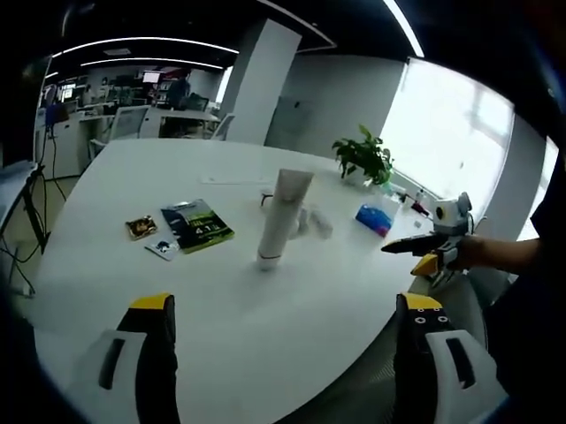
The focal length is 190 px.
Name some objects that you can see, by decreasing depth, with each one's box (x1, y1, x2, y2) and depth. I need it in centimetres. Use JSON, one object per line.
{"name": "white office chair", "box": [210, 113, 235, 140], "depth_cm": 187.0}
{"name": "green potted plant", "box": [332, 125, 394, 186], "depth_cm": 99.3}
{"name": "blue tissue pack", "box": [356, 204, 393, 237], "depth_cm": 61.4}
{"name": "small white packet", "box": [145, 239, 180, 261], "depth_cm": 28.0}
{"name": "white squeeze tube", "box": [257, 169, 314, 270], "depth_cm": 25.3}

